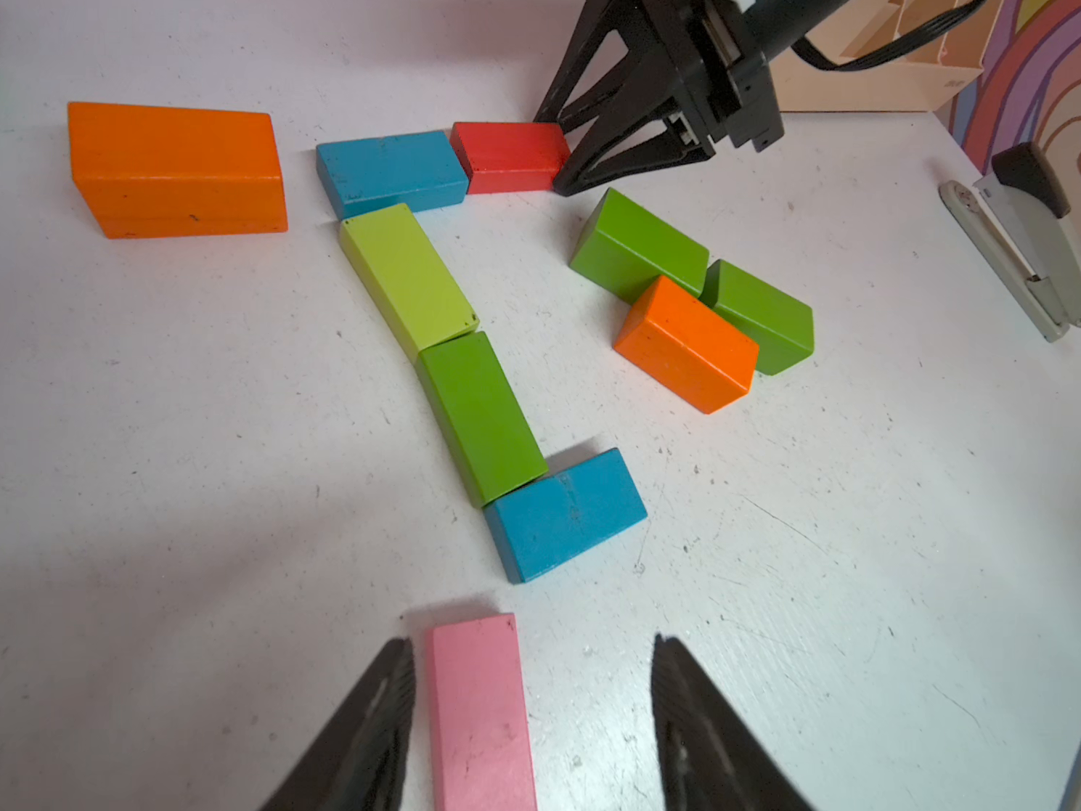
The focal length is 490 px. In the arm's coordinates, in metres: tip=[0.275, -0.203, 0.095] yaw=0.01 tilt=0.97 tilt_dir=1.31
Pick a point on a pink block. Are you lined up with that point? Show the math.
Pink block: pixel (478, 716)
Where the gripper would land if lowered vertically: (449, 658)
Offset right in the image ≈ 0.010 m
Offset up in the image ≈ -0.015 m
Image right, in the arm's axes = (cos(yaw), sin(yaw)) = (cos(0.01), sin(0.01)) = (1.000, 0.010)
Image up, in the arm's axes = (-sin(yaw), cos(yaw)) = (-0.010, 1.000)
Move = offset right * image right + offset up * image up = 0.010 * (1.000, 0.010) + (-0.015) * (-0.010, 1.000) = (0.010, -0.015) m
New position = tip + move = (0.275, -0.203) + (0.010, -0.015) = (0.285, -0.218) m
Length of the move = sqrt(0.010^2 + (-0.015)^2) = 0.018 m
Lined up (within 0.02 m)? 0.018 < 0.02, so yes
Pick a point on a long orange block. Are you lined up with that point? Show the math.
Long orange block: pixel (173, 166)
Where the gripper would land if lowered vertically: (449, 658)
Offset right in the image ≈ -0.108 m
Offset up in the image ≈ 0.137 m
Image right, in the arm's axes = (cos(yaw), sin(yaw)) = (cos(0.01), sin(0.01)) = (1.000, 0.010)
Image up, in the arm's axes = (-sin(yaw), cos(yaw)) = (-0.010, 1.000)
Move = offset right * image right + offset up * image up = -0.108 * (1.000, 0.010) + 0.137 * (-0.010, 1.000) = (-0.109, 0.136) m
New position = tip + move = (0.275, -0.203) + (-0.109, 0.136) = (0.166, -0.067) m
Length of the move = sqrt((-0.109)^2 + 0.136^2) = 0.174 m
Lined up (within 0.02 m)? 0.174 >= 0.02, so no
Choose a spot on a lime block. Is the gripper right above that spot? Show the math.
Lime block: pixel (408, 279)
Where the gripper would land if lowered vertically: (449, 658)
Offset right in the image ≈ -0.028 m
Offset up in the image ≈ 0.126 m
Image right, in the arm's axes = (cos(yaw), sin(yaw)) = (cos(0.01), sin(0.01)) = (1.000, 0.010)
Image up, in the arm's axes = (-sin(yaw), cos(yaw)) = (-0.010, 1.000)
Move = offset right * image right + offset up * image up = -0.028 * (1.000, 0.010) + 0.126 * (-0.010, 1.000) = (-0.029, 0.126) m
New position = tip + move = (0.275, -0.203) + (-0.029, 0.126) = (0.246, -0.077) m
Length of the move = sqrt((-0.029)^2 + 0.126^2) = 0.129 m
Lined up (within 0.02 m)? 0.129 >= 0.02, so no
